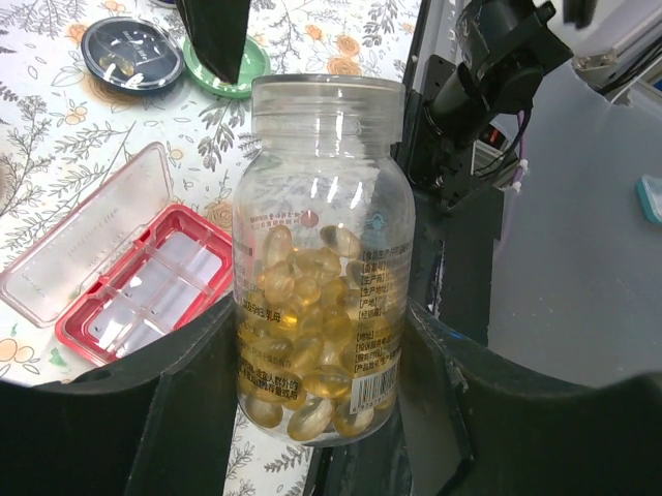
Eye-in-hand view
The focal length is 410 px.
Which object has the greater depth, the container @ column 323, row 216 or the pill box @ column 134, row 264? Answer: pill box
